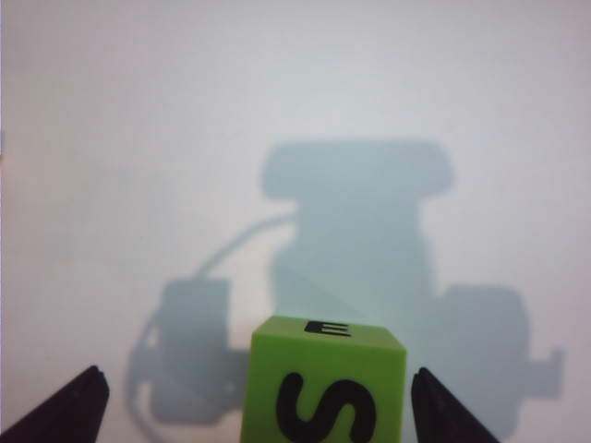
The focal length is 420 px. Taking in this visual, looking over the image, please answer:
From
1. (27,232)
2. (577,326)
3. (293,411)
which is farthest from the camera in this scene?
(27,232)

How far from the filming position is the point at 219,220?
199mm

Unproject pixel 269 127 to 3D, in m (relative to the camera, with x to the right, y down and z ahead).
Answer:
(-0.015, -0.045, 0.203)

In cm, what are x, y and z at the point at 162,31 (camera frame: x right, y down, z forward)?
(-7.0, -9.5, 21.4)

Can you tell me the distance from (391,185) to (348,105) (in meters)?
0.044

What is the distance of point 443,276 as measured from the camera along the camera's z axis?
188 millimetres

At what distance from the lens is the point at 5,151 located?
8.35 inches

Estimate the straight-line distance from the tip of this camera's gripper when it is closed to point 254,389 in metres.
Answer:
0.047

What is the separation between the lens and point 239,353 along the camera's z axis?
0.627 ft

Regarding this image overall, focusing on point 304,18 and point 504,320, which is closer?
point 504,320

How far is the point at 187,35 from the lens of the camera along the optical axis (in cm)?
21.2

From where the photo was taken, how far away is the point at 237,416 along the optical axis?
0.617 ft

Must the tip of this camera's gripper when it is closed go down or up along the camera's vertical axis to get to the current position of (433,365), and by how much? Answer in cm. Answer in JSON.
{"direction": "down", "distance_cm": 2.6}

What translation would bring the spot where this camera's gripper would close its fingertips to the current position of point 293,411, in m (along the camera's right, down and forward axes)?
(0.006, 0.025, 0.041)

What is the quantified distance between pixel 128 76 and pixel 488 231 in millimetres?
189

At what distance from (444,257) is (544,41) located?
0.113 m

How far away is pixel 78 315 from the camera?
7.83 inches

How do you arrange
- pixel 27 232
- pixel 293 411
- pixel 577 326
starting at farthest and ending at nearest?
pixel 27 232 → pixel 577 326 → pixel 293 411

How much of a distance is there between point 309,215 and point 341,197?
1.7 cm

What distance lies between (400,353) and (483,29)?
0.519 ft

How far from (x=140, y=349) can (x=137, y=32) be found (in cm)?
15.7

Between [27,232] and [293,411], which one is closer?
[293,411]

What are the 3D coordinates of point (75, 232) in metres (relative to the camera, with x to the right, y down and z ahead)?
(-0.109, 0.006, 0.204)

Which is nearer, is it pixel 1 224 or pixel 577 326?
pixel 577 326

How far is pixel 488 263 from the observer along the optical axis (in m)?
0.187

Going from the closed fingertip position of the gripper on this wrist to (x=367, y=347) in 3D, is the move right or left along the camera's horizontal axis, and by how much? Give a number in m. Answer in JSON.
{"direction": "right", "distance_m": 0.031}

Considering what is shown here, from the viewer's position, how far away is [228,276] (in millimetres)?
195
